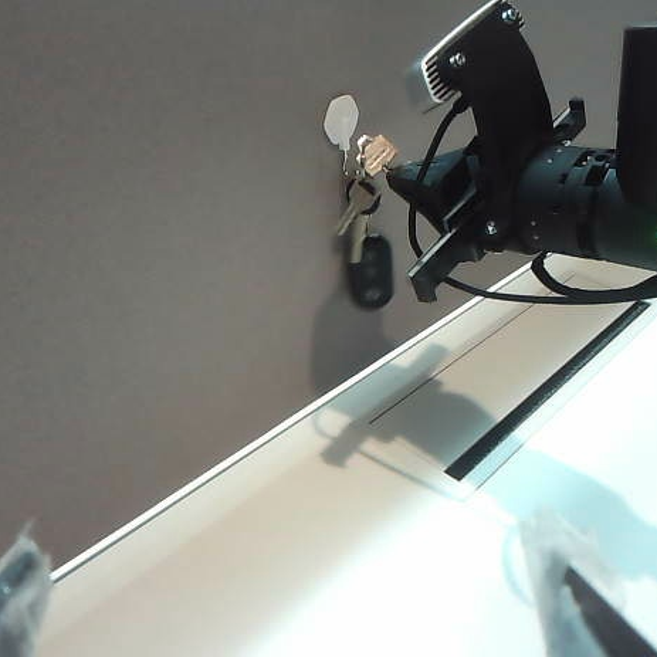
Should a helper move the black fob left or right, as seen here, to put it in line with the gripper? left
From what you can see on screen, is the hook up or down from the black fob? up
